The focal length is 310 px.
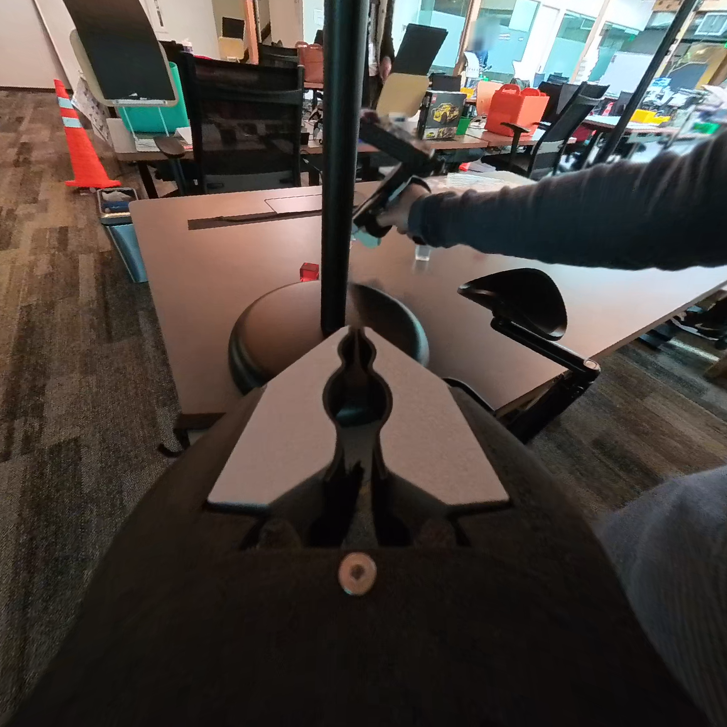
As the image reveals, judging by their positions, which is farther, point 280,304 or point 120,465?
point 120,465

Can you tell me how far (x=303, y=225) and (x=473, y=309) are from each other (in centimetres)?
39.8

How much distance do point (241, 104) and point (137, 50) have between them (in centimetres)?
65.8

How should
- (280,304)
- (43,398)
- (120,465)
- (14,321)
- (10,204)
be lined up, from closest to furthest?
(280,304) < (120,465) < (43,398) < (14,321) < (10,204)

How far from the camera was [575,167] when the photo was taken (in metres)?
4.067

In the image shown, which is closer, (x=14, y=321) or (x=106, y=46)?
(x=106, y=46)

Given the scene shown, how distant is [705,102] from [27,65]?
9370mm

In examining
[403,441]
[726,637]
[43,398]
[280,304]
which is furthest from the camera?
[43,398]

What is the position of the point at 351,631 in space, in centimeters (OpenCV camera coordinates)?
(-0.2, 3.8, 4.4)

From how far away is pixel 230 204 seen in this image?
2.271 feet

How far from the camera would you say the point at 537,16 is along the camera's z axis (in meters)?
4.853

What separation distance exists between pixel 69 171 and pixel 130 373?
10.043ft

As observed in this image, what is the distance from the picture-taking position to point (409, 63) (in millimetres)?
1792

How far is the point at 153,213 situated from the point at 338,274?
545mm

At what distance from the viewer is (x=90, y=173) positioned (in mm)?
2597

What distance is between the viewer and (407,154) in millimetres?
409

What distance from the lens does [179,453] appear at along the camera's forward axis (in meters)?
0.321

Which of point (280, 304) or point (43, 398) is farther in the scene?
point (43, 398)

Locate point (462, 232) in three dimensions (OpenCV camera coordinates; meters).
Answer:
(0.127, -0.168, 0.398)

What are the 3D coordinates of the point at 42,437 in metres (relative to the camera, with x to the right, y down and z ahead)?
(-1.176, 0.272, 1.129)

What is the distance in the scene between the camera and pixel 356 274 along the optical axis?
1.750 ft

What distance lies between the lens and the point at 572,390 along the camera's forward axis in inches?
12.75

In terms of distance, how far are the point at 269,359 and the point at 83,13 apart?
192.3 cm
